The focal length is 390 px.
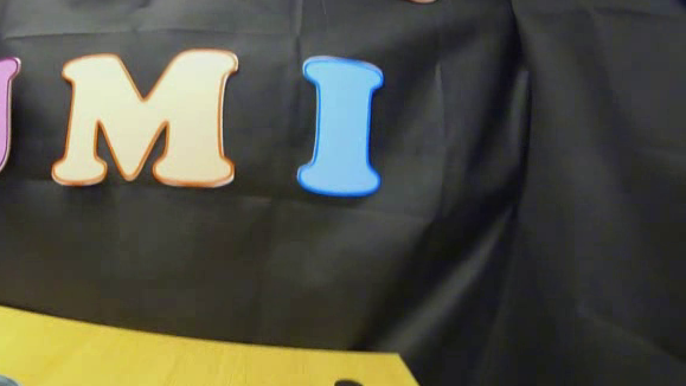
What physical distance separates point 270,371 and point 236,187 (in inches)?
16.18

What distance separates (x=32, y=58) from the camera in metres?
0.635

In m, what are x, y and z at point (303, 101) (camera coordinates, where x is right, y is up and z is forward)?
(-0.072, 0.223, 0.800)

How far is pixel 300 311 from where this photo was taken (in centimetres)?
76.2

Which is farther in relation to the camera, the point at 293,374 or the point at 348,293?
the point at 348,293

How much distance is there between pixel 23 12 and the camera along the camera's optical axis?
0.630 meters

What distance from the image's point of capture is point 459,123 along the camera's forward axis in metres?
0.888

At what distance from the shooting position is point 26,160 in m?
0.621

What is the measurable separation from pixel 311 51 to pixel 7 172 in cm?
75.3

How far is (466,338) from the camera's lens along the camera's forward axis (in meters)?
0.863

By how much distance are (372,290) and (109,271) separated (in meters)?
0.568

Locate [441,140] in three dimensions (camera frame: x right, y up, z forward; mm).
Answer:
(235, 143, 872)

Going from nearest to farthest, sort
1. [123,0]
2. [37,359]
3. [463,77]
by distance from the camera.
[37,359], [123,0], [463,77]

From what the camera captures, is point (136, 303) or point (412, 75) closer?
point (136, 303)

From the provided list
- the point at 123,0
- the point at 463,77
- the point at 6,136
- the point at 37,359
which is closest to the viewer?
the point at 37,359

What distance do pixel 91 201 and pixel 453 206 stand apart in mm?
793

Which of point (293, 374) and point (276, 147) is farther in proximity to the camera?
point (276, 147)

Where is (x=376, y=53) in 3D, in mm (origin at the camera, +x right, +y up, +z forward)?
(101, 372, 857)

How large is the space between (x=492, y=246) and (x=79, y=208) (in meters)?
0.948

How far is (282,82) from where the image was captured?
79.3 centimetres

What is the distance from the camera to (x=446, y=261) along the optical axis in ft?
2.804

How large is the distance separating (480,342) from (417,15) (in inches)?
36.95

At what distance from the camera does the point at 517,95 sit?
3.113 feet
